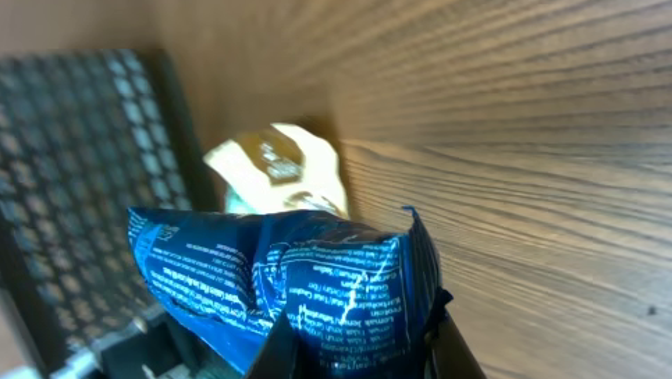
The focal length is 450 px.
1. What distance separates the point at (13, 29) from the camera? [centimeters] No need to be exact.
I'd say 74 centimeters.
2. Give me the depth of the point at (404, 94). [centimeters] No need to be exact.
About 31 centimeters.
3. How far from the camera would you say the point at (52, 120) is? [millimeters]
Roughly 558 millimeters.
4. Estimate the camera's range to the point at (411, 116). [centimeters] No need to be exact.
The point at (411, 116) sits about 31 centimeters away.
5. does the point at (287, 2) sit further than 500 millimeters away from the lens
no
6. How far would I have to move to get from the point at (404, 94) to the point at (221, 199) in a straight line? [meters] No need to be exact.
Roughly 0.44 meters in a straight line.
